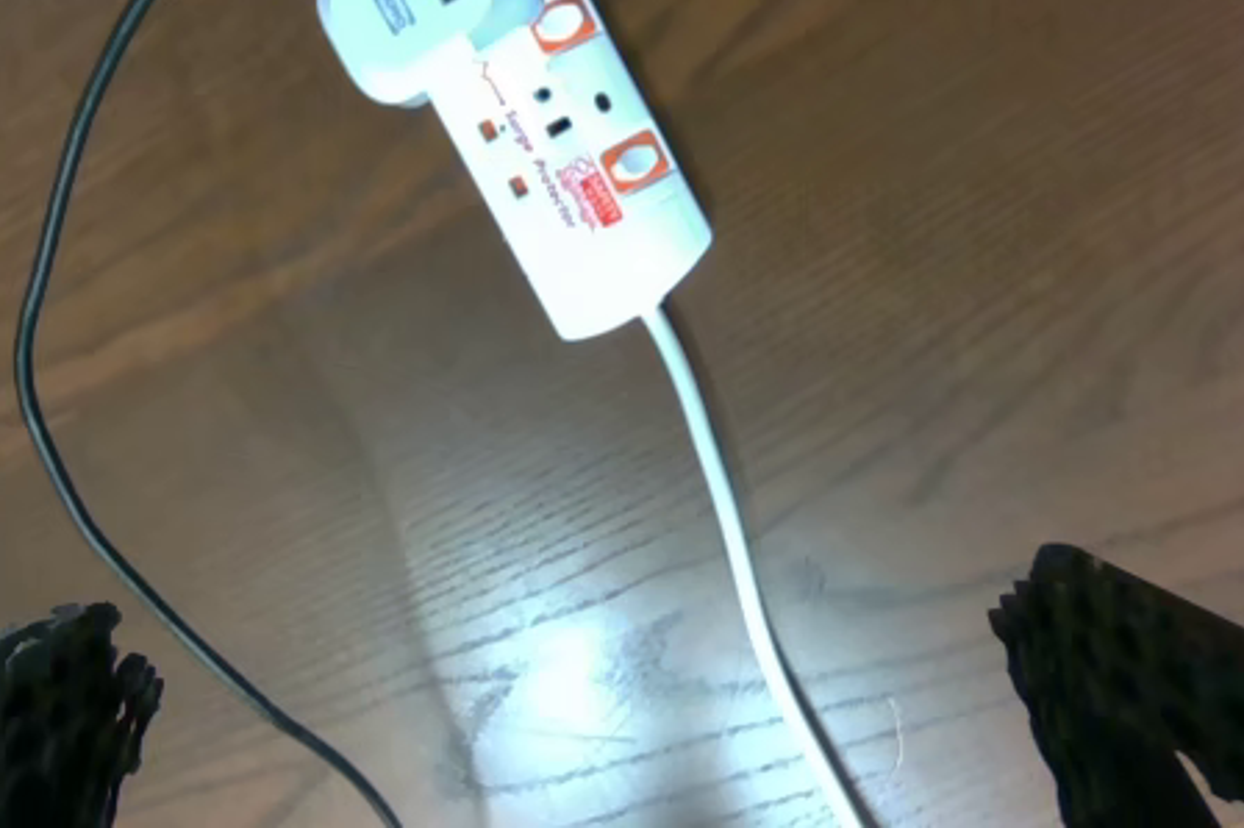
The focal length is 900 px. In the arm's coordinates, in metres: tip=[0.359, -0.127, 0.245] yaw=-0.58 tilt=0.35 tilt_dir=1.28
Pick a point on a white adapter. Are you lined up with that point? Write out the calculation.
White adapter: pixel (462, 23)
Going straight down, the gripper lands at: (603, 350)
Gap right in the image ≈ -0.043 m
Gap up in the image ≈ 0.110 m
Image right, in the arm's axes = (cos(yaw), sin(yaw)) = (cos(-0.58), sin(-0.58)) = (0.836, -0.548)
Image up, in the arm's axes = (-sin(yaw), cos(yaw)) = (0.548, 0.836)
Move = gap right × image right + gap up × image up = -0.043 × (0.836, -0.548) + 0.110 × (0.548, 0.836) = (0.024, 0.116) m
New position = tip + move = (0.359, -0.127) + (0.024, 0.116) = (0.383, -0.011) m
Length of the move = √(0.024² + 0.116²) = 0.118 m
Lined up (within 0.02 m)? 0.118 ≥ 0.02, so no
